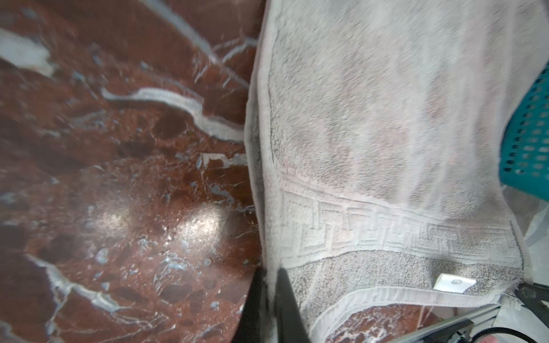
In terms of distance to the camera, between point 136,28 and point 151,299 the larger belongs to point 151,299.
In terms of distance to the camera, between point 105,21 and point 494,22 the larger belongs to point 494,22.
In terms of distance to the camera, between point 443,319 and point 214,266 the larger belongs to point 443,319.
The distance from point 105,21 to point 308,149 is 125 mm.
